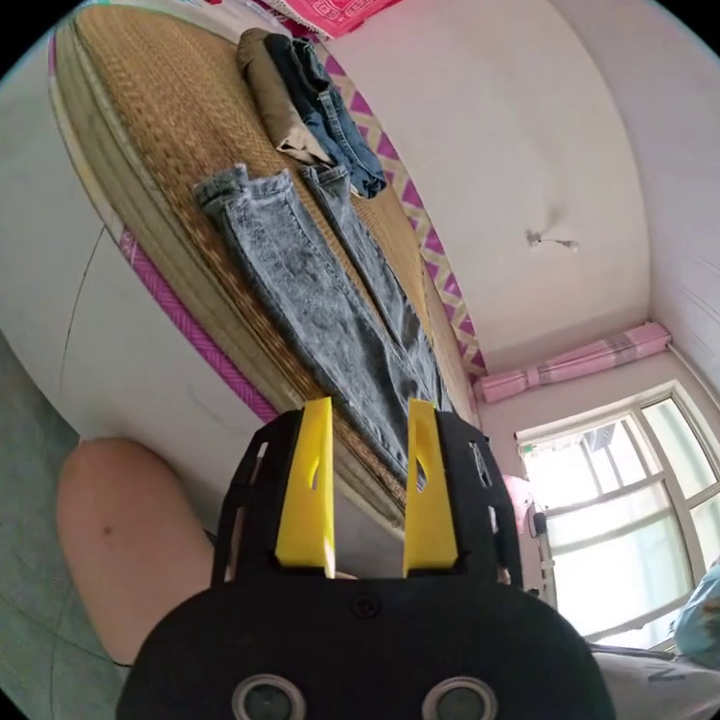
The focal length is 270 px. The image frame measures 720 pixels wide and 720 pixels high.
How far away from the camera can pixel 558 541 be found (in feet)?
3.959

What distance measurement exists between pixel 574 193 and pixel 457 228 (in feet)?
3.121

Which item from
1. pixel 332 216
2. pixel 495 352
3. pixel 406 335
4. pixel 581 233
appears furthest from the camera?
pixel 495 352

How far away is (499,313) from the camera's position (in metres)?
2.076

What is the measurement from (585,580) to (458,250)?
2.424 metres

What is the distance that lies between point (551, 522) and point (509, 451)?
642 mm

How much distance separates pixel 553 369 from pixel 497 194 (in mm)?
1475

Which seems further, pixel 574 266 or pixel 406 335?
pixel 574 266

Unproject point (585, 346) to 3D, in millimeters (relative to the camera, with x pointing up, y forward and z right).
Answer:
(184, 1891, 1986)

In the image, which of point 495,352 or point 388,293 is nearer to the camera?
point 388,293

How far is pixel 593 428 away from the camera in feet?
5.278

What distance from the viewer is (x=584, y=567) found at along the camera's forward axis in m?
0.980

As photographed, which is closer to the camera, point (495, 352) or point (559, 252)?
point (559, 252)

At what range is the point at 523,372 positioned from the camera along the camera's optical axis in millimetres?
2086

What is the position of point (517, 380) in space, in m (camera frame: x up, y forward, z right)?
(-0.144, 2.090, 1.358)

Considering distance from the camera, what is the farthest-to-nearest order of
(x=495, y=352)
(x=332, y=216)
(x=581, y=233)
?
(x=495, y=352), (x=581, y=233), (x=332, y=216)

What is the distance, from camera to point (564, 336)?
6.705ft

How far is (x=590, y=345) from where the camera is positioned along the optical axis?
73.53 inches

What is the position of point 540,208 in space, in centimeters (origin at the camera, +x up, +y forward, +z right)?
(112.3, 150.9, 124.8)

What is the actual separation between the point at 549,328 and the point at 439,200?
1.436 metres

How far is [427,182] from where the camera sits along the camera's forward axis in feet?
5.243

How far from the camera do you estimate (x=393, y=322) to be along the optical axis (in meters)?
0.435

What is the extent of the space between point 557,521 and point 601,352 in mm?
1462
